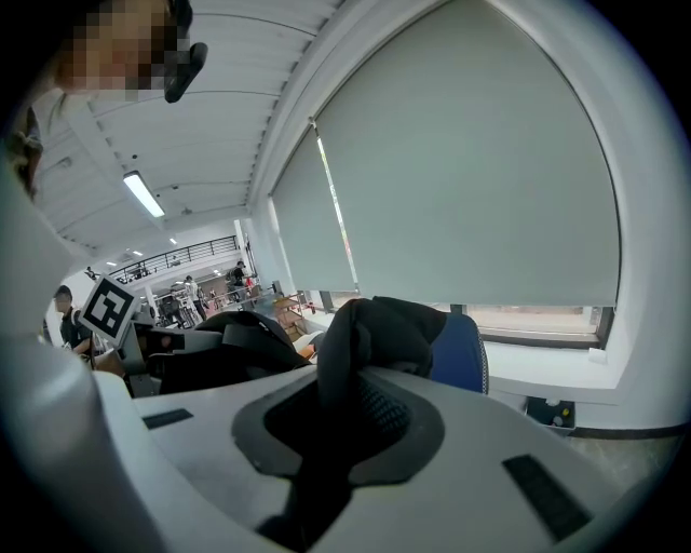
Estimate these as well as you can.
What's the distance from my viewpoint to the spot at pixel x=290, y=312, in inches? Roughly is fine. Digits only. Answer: 100
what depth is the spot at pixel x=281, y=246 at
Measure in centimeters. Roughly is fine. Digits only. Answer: 277
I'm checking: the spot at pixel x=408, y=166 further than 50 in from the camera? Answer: No.
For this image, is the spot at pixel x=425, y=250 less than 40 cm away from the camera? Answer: No.
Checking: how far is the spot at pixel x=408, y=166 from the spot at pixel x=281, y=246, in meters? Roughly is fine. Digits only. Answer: 2.48
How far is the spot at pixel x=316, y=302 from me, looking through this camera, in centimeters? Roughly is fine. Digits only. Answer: 252
